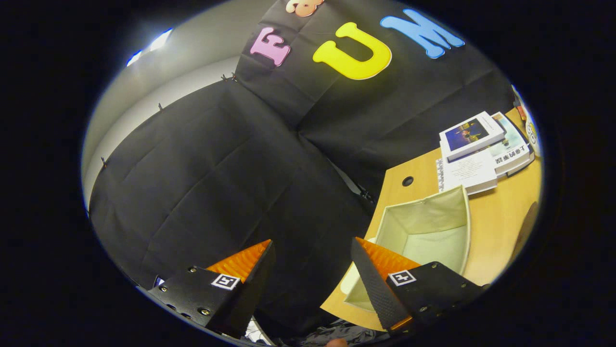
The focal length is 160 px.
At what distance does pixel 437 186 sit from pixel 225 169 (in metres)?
0.92

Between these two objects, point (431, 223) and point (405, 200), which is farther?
point (405, 200)

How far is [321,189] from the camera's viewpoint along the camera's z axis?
90.6cm

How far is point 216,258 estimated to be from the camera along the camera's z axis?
55.9cm

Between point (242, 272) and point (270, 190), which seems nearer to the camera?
point (242, 272)

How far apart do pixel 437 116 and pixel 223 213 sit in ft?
3.60

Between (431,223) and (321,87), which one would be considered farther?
(321,87)

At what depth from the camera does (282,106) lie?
89.1cm

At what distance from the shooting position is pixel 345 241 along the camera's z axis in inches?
34.48

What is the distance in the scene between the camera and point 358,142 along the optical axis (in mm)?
817

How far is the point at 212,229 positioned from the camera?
23.78 inches

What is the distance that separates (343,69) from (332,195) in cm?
78.5

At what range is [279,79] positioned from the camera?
73.5 centimetres

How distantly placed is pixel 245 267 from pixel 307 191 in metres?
0.78

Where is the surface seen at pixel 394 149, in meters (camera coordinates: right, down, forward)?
(0.420, -0.177, 0.723)

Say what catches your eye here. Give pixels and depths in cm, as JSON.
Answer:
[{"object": "open cream fabric box", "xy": [429, 226], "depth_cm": 29.7}]

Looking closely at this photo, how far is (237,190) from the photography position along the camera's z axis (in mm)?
716

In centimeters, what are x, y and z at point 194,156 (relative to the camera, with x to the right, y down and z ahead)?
(-62.1, -13.7, 65.3)
